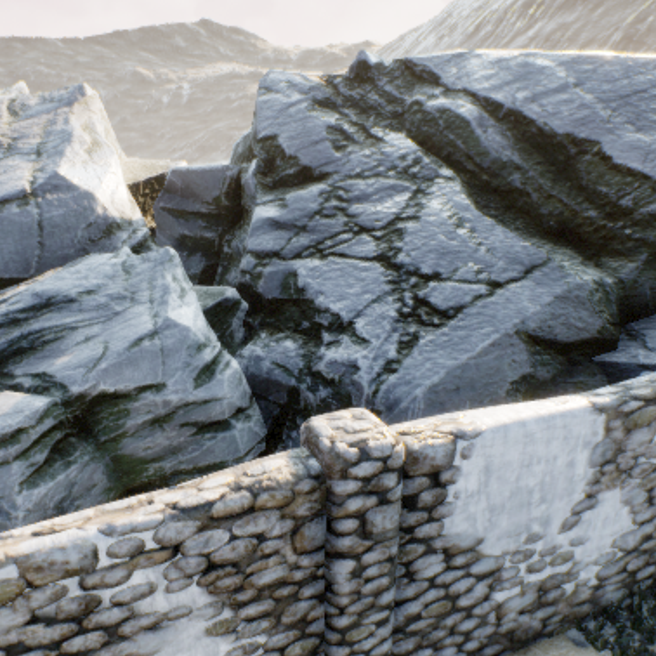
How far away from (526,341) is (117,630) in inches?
264

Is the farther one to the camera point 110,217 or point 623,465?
point 110,217

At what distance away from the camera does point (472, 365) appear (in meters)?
8.34

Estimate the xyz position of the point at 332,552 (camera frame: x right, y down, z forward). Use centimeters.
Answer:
(0, 194, 492)

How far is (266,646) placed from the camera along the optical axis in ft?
16.5

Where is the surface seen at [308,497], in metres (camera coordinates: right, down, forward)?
(-0.20, 1.40, 4.69)

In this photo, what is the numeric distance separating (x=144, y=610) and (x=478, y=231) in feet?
26.1

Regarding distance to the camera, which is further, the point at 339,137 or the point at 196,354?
the point at 339,137

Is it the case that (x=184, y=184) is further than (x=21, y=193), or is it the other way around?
(x=184, y=184)

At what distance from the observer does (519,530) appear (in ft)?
20.2

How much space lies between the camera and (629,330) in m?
9.97

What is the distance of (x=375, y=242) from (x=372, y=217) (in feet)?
2.76

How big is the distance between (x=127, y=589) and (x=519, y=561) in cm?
416

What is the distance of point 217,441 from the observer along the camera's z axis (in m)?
8.65

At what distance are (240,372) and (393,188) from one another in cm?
503

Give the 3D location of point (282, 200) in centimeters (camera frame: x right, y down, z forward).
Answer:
(-105, -276, 1187)

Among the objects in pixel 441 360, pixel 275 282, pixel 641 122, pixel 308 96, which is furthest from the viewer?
pixel 308 96

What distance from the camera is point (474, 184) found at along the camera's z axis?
11788 mm

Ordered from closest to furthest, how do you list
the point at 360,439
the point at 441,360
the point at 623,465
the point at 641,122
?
the point at 360,439 → the point at 623,465 → the point at 441,360 → the point at 641,122

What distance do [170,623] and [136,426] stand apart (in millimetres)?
3836

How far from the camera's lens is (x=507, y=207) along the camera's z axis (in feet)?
37.6

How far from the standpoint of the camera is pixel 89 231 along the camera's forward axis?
1197 cm

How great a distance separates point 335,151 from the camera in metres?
12.5
